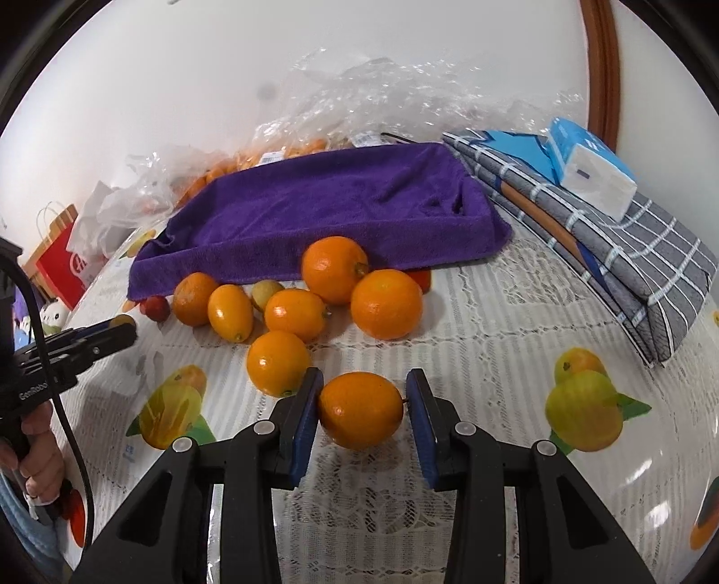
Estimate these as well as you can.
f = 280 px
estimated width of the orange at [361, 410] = 3 cm
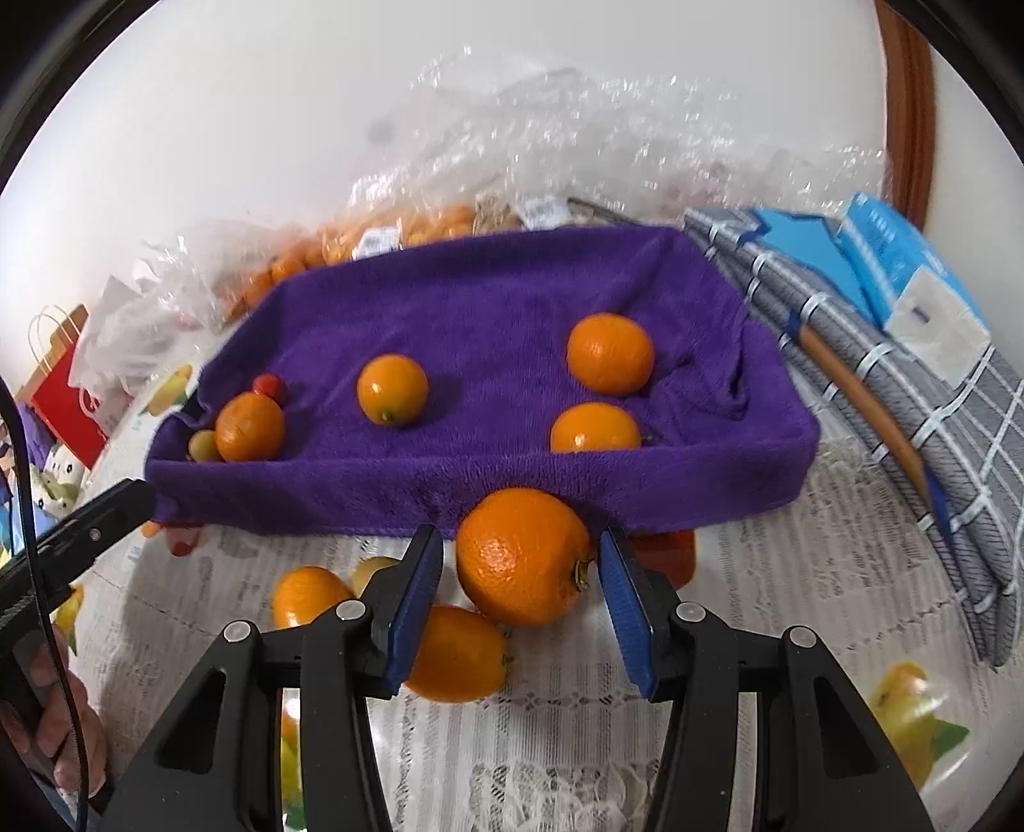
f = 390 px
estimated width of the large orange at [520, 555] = 4 cm
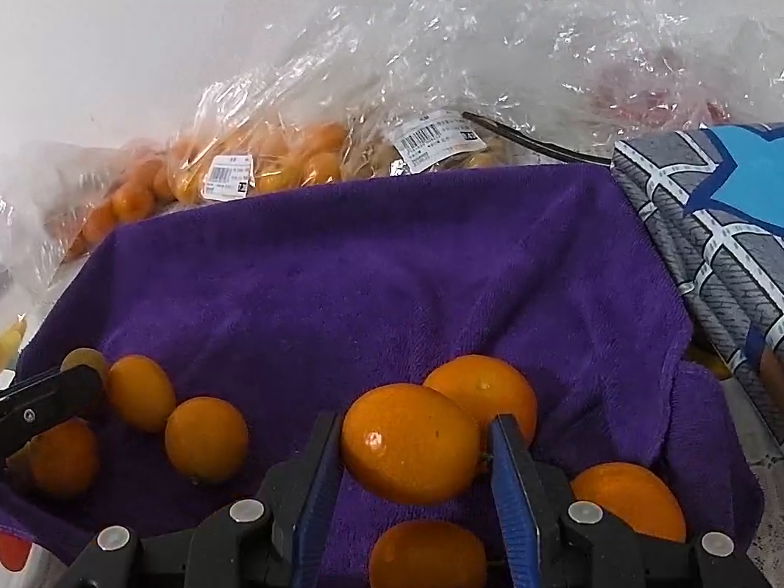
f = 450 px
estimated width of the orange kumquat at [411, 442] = 3 cm
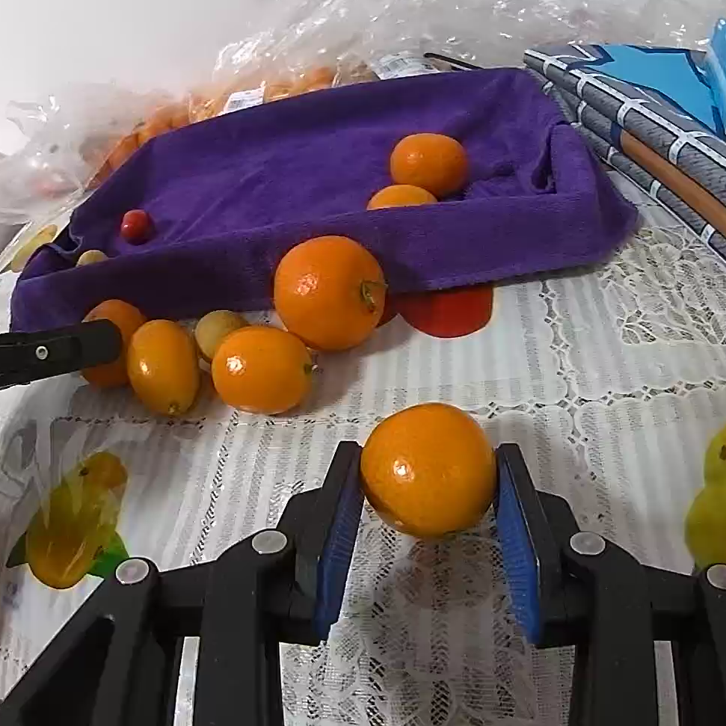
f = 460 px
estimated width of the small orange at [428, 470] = 3 cm
